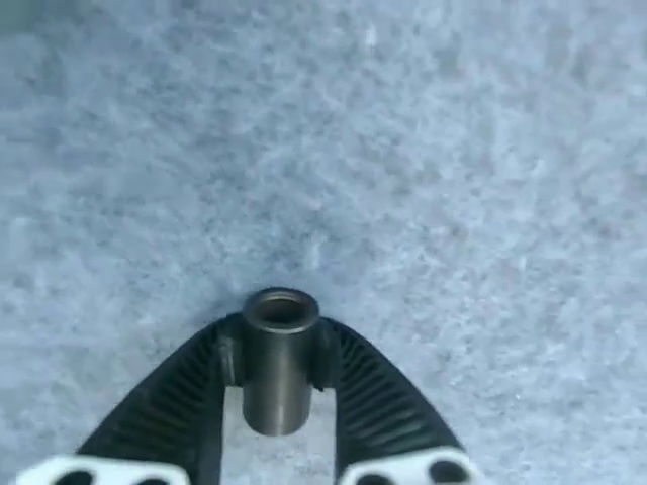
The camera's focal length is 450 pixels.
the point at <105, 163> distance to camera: 4.0 inches
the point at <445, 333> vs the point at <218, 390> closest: the point at <218, 390>
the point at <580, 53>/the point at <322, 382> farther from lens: the point at <322, 382>
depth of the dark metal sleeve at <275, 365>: 4.2 inches
